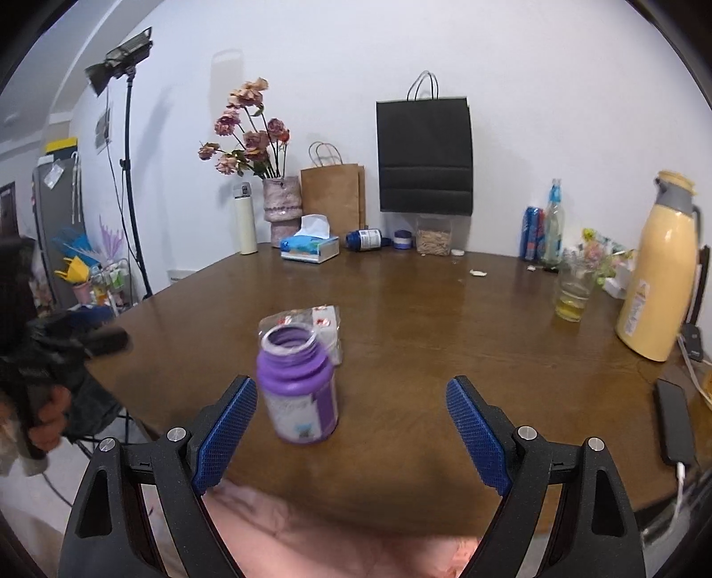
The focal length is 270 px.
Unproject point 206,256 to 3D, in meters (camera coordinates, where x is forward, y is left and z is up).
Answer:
(1.191, 0.711, 0.224)

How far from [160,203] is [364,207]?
1150 millimetres

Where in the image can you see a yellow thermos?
(659,276)

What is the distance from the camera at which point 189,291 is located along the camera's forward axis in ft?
1.898

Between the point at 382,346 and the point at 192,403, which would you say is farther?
the point at 382,346

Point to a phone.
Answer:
(677, 420)

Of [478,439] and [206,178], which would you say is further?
[206,178]

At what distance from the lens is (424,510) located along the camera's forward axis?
0.517 feet

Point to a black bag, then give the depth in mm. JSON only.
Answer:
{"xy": [425, 156], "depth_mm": 622}

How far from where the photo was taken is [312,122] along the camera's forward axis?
783 millimetres

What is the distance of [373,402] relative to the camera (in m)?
0.272

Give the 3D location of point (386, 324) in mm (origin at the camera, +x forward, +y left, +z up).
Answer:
(416, -53, -34)

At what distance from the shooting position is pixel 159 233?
1.245 m

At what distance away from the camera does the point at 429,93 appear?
2.069 ft

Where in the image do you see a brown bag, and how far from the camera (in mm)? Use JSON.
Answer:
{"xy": [332, 198], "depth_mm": 821}

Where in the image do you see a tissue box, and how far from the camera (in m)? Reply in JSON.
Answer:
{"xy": [309, 247], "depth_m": 0.700}

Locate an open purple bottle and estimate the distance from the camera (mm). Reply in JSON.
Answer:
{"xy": [298, 387], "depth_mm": 195}

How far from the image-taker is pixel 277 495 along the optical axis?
0.567ft

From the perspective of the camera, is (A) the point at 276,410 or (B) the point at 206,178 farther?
(B) the point at 206,178

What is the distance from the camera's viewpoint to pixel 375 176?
0.808m

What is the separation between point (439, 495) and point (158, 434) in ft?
0.924

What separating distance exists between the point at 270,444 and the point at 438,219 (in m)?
0.683

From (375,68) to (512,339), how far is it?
87.2 centimetres
